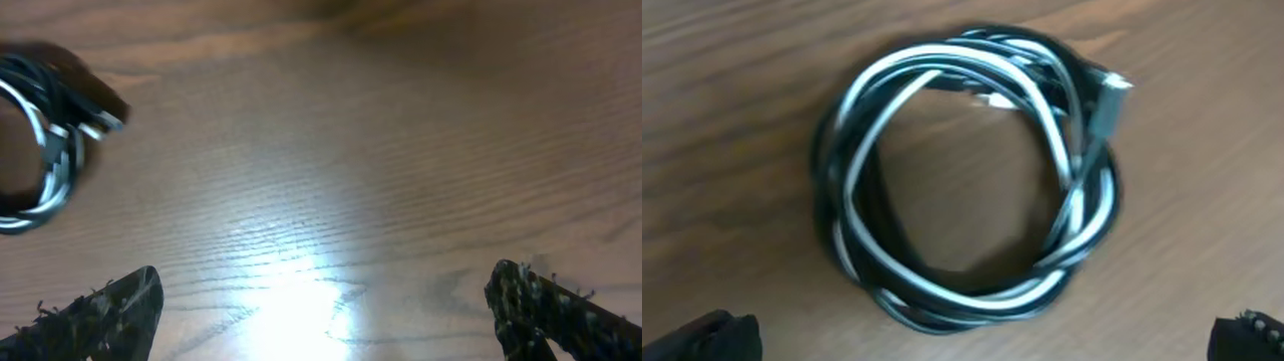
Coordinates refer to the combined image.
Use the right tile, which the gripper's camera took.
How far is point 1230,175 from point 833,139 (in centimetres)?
19.0

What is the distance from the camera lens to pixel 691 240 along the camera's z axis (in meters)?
0.19

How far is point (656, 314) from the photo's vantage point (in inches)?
7.06

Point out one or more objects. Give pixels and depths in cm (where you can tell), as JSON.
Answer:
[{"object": "cables", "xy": [954, 302]}, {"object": "small metal plug", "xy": [1114, 93], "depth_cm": 19.4}]

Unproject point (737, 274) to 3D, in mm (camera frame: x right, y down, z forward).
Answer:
(-83, 35, 187)

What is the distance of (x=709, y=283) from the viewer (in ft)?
0.61

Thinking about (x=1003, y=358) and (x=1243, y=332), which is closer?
(x=1243, y=332)

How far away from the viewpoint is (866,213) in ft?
0.62

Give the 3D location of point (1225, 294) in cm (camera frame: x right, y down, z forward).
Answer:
(12.2, 5.3, 22.3)

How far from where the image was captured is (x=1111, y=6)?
251 millimetres

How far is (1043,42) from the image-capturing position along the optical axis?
20.9 cm

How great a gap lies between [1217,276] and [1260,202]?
4.8 centimetres

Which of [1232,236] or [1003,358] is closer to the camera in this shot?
[1003,358]

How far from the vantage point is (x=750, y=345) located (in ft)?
0.32

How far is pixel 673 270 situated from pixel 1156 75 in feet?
0.75

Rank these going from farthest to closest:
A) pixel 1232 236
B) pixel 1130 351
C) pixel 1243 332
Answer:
pixel 1232 236 → pixel 1130 351 → pixel 1243 332

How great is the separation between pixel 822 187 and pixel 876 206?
0.071 ft

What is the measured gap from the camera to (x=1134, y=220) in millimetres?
224
